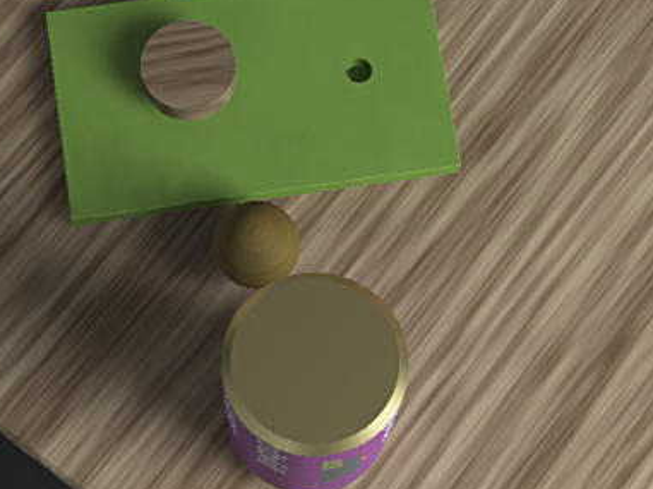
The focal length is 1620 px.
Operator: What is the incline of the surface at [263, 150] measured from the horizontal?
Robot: 0 degrees
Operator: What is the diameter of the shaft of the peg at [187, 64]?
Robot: 44 millimeters
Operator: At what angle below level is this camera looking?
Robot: 73 degrees
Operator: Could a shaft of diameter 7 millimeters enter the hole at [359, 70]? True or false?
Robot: true
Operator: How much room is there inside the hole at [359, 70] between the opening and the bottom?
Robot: 9 millimeters
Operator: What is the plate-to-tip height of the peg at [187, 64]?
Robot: 14 millimeters
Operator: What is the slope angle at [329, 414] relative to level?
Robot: 0 degrees
